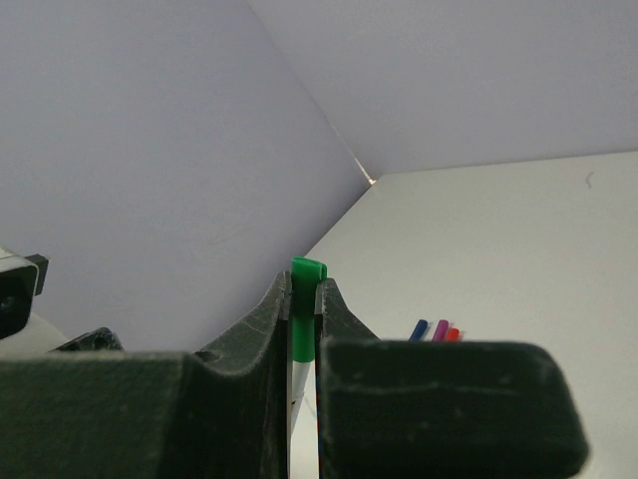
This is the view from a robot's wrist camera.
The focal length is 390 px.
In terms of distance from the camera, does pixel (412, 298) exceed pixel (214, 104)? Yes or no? No.
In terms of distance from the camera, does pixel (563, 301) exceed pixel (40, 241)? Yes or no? No.
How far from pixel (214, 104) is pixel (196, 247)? Approx. 285mm.
